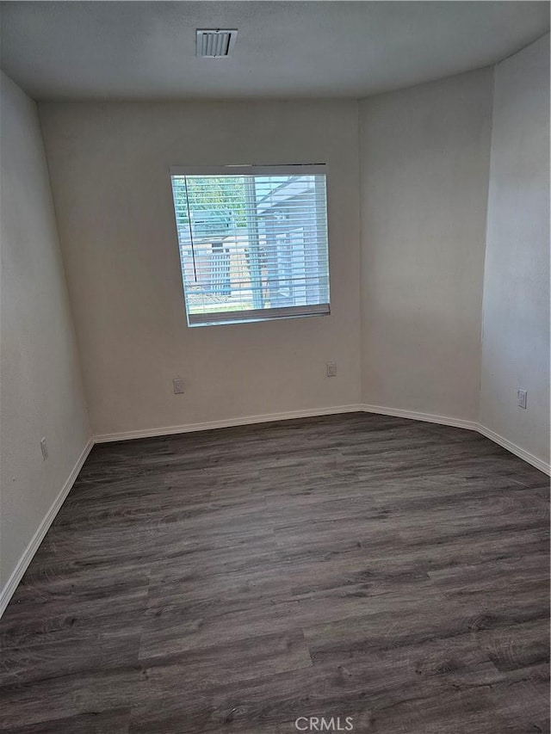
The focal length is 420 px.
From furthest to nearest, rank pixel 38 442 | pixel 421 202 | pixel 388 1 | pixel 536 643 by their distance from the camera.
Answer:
pixel 421 202 → pixel 38 442 → pixel 388 1 → pixel 536 643

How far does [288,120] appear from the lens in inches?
124

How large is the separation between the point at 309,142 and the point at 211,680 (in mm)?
3320

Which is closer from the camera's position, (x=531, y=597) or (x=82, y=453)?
(x=531, y=597)

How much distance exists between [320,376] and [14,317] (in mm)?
2317

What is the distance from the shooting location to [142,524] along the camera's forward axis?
2.37 m

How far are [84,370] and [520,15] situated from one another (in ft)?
11.2

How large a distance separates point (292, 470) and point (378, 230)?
197 cm

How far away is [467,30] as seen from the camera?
215 cm

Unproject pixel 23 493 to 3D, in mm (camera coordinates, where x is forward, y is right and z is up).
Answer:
(2131, -1266, -636)

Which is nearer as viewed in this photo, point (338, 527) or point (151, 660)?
point (151, 660)

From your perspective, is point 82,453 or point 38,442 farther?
point 82,453

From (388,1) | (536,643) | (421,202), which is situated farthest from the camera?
(421,202)

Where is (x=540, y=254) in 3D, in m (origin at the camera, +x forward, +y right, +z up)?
(2.47, 1.54, 0.66)

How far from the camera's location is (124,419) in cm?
345

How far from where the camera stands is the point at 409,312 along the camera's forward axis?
337 centimetres

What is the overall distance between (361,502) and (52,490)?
5.94 ft

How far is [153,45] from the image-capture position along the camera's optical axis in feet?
6.89

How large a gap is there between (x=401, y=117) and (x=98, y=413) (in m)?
3.20

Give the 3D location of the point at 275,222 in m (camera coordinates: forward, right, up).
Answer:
(3.32, 0.00, 1.13)

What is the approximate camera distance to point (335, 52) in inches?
90.1

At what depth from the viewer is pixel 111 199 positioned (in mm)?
3055

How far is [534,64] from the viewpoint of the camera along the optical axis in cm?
238
